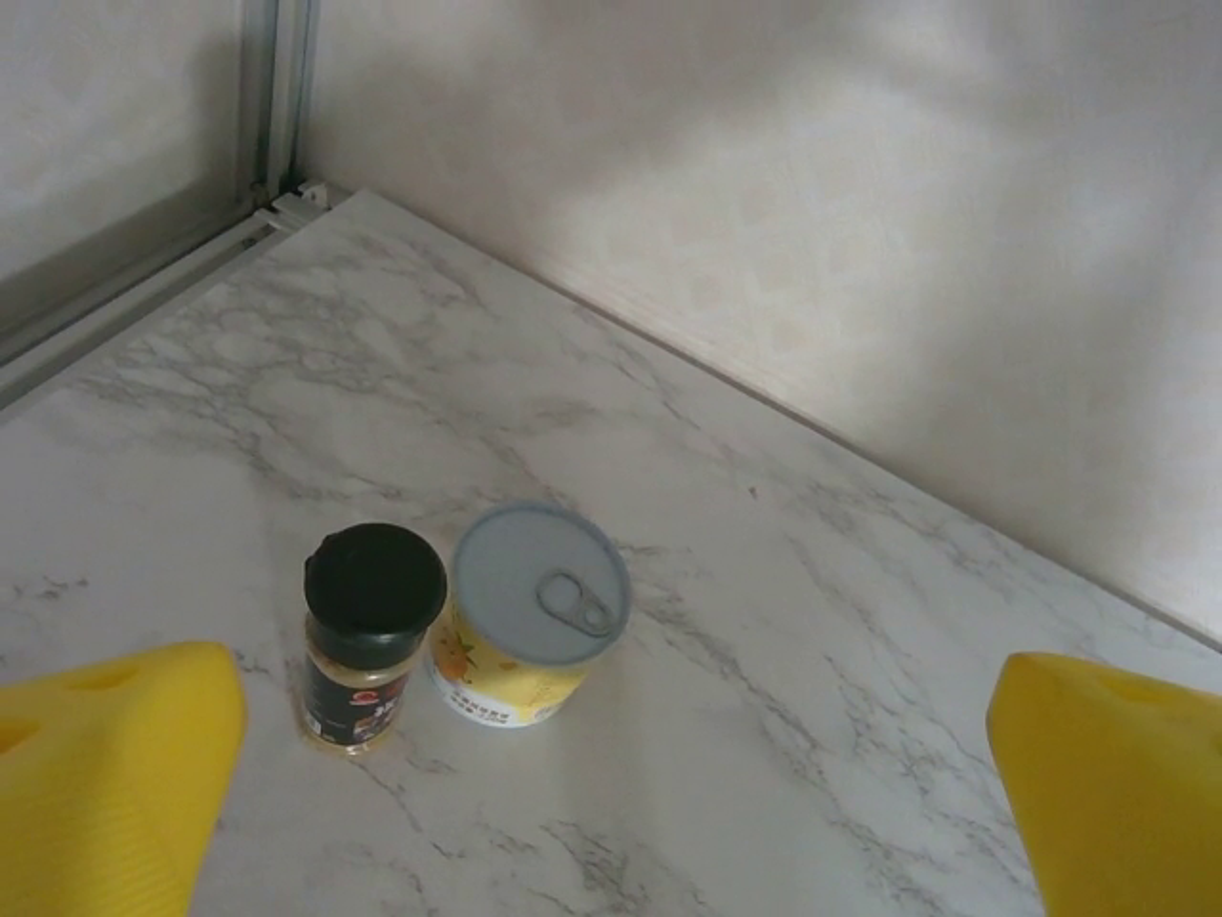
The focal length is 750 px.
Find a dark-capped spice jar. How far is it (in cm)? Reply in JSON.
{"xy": [375, 577], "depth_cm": 22.1}
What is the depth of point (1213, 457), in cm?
46.7
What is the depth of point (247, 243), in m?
0.471
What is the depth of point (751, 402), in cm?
53.1
